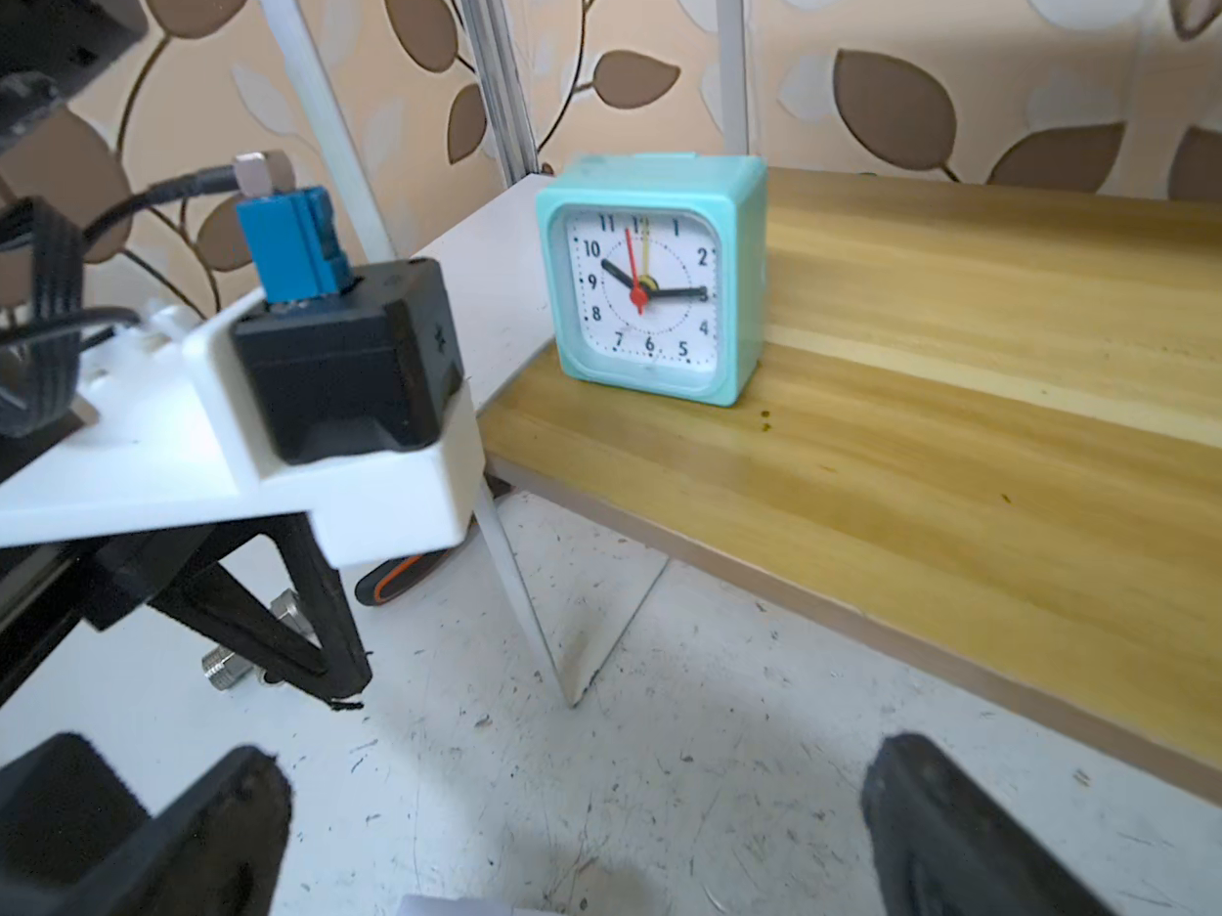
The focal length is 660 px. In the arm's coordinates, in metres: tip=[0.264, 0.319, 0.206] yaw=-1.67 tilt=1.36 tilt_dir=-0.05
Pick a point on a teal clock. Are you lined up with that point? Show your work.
Teal clock: pixel (650, 225)
Where the gripper would land if it went straight down: (614, 886)
Offset right in the picture ≈ 0.027 m
Offset up in the picture ≈ 0.126 m
Picture right, in the arm's axes = (cos(yaw), sin(yaw)) = (cos(-1.67), sin(-1.67)) = (-0.099, -0.995)
Picture up, in the arm's axes = (-sin(yaw), cos(yaw)) = (0.995, -0.099)
Move = offset right × picture right + offset up × picture up = 0.027 × (-0.099, -0.995) + 0.126 × (0.995, -0.099) = (0.123, -0.039) m
New position = tip + move = (0.264, 0.319) + (0.123, -0.039) = (0.387, 0.280) m
Length of the move = √(0.123² + (-0.039)²) = 0.129 m
Lined up (within 0.02 m)? 0.129 ≥ 0.02, so no
